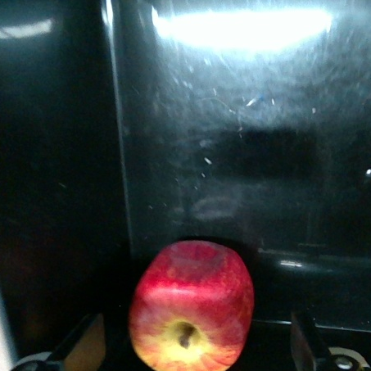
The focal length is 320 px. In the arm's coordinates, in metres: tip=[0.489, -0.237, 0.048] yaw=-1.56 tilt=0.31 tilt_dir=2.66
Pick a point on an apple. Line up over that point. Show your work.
Apple: pixel (191, 320)
Going straight down, the gripper lands at: (199, 319)
Error right in the image ≈ -0.002 m
Error up in the image ≈ 0.008 m
Image right, in the arm's axes = (cos(yaw), sin(yaw)) = (cos(-1.56), sin(-1.56)) = (0.011, -1.000)
Image up, in the arm's axes = (-sin(yaw), cos(yaw)) = (1.000, 0.011)
Move = error right × image right + error up × image up = -0.002 × (0.011, -1.000) + 0.008 × (1.000, 0.011) = (0.008, 0.002) m
Goal = tip + move = (0.489, -0.237) + (0.008, 0.002) = (0.497, -0.235) m
Length of the move = √(0.008² + 0.002²) = 0.008 m
Already lined up (within 0.02 m)? 0.008 < 0.02, so yes
